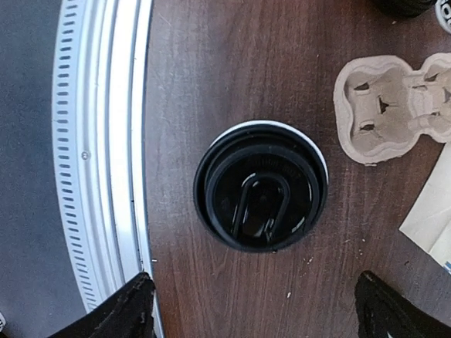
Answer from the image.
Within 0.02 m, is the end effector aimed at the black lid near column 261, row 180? yes
